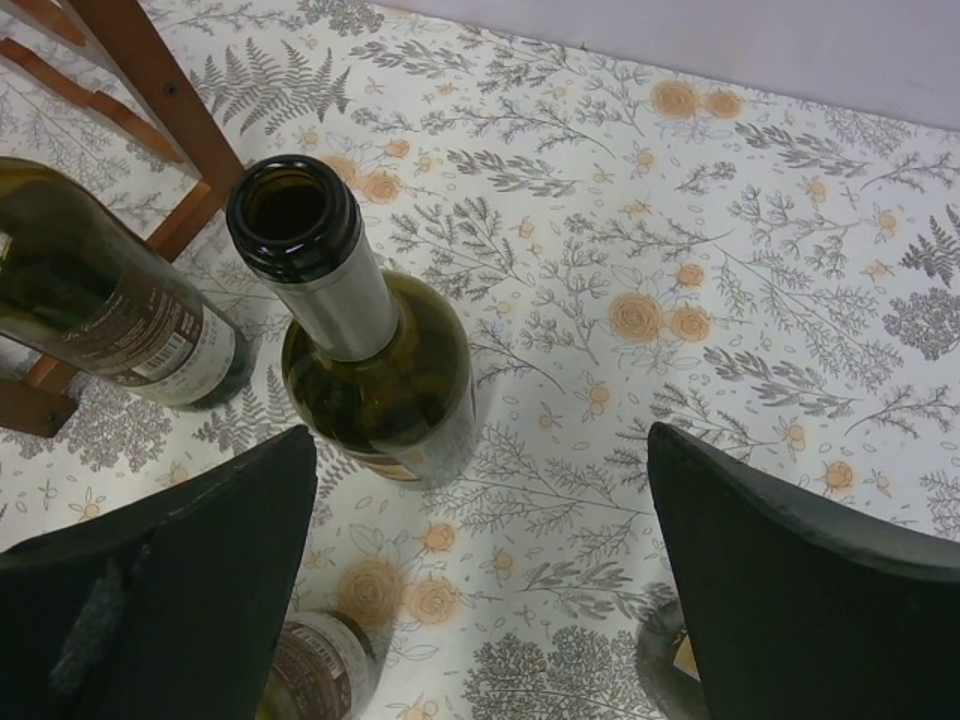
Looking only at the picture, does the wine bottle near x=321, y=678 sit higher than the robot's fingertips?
no
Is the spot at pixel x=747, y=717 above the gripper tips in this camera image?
no
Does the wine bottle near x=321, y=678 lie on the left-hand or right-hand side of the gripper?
left
